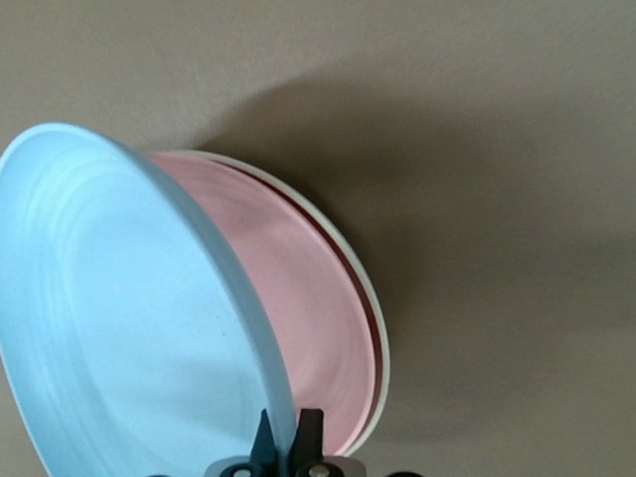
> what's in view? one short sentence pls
Light blue, pink, dark red and cream plates over a plain beige-grey surface, with black gripper fingers at the bottom edge.
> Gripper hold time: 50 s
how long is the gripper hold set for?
50 seconds
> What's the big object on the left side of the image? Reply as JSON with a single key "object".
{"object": "light blue plate"}
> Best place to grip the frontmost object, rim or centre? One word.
Rim
> Give the depth of the blue plate at pixel x=123, y=333 relative to the camera.
about 222 mm
